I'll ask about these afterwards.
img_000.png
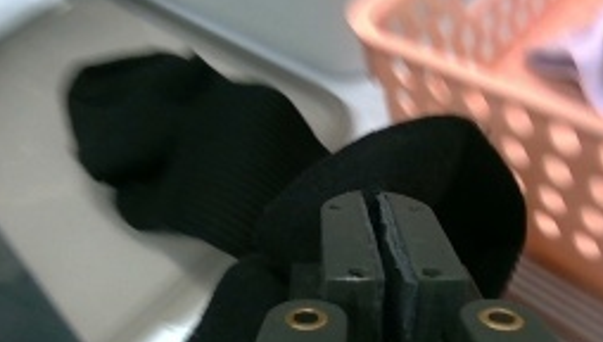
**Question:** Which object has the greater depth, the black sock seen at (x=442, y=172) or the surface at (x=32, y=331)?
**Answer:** The surface at (x=32, y=331) sits farther back.

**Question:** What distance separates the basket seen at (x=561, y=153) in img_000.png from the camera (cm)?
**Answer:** Close to 15.0 cm.

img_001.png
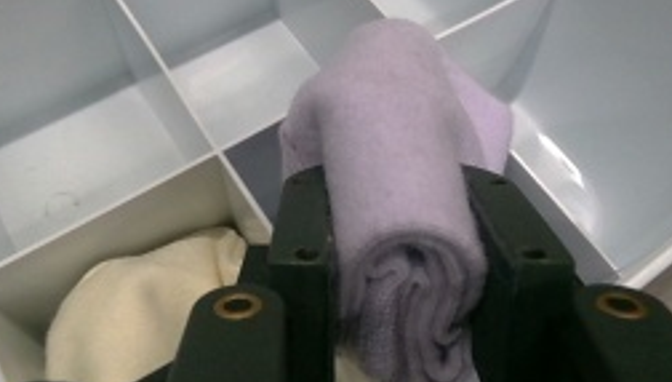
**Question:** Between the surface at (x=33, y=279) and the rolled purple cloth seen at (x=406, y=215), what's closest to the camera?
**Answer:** The rolled purple cloth seen at (x=406, y=215) is closer.

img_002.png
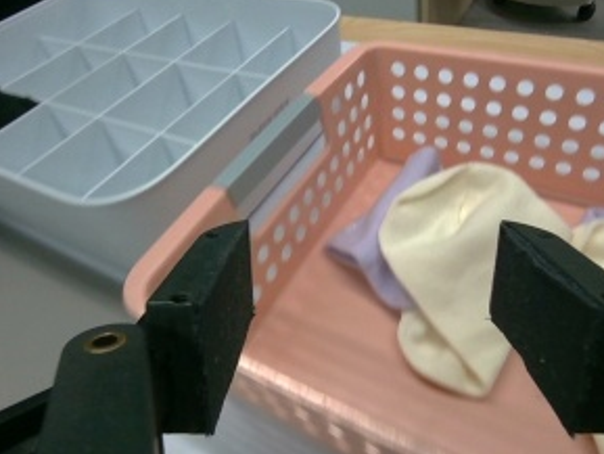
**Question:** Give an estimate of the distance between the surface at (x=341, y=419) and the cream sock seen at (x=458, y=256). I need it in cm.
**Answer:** Around 11.3 cm.

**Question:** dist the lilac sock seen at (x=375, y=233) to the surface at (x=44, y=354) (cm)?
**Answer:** Straight line: 19.2 cm.

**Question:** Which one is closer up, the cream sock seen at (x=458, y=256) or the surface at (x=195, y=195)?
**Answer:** I'd say the cream sock seen at (x=458, y=256).

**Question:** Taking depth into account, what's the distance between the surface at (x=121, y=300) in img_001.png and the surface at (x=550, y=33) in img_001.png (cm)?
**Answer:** I'd say 15.8 cm.

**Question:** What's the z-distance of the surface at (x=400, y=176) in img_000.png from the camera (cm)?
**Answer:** That's 13.2 cm.

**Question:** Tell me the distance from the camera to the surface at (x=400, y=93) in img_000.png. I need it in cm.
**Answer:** 19.3 cm or so.

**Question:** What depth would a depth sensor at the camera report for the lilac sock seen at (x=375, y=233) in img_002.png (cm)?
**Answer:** It's 24.1 cm away.

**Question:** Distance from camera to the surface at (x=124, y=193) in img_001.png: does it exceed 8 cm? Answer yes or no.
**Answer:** yes

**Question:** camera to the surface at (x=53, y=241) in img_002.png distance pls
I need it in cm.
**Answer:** I'd say 32.2 cm.

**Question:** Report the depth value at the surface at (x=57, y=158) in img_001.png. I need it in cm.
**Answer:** Roughly 19.5 cm.

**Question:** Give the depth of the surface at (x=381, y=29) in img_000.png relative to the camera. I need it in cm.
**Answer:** That's 19.1 cm.

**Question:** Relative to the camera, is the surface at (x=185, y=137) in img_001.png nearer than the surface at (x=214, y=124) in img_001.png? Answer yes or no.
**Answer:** yes

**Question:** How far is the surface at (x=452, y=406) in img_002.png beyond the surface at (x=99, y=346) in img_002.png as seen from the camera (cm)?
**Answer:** About 12.9 cm further away.

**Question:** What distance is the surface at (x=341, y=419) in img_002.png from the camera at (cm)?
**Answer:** Around 12.8 cm.

